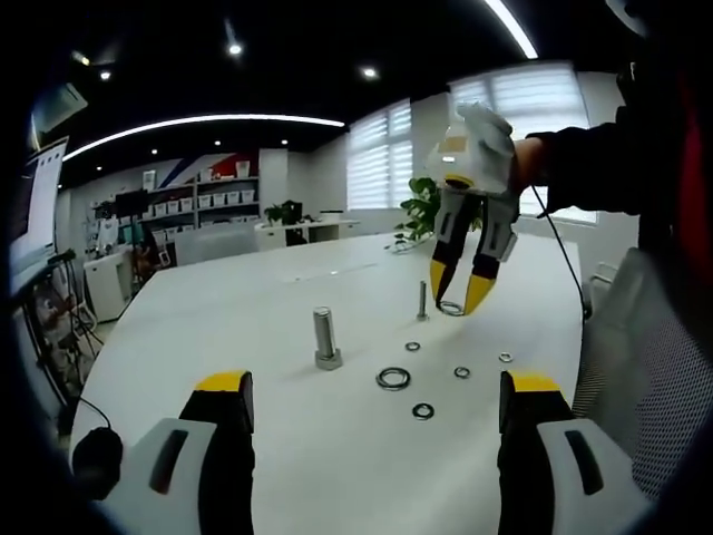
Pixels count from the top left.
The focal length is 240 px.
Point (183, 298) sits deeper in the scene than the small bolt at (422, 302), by 0.1 m.
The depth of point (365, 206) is 4.3 m.
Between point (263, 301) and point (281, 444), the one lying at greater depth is point (263, 301).
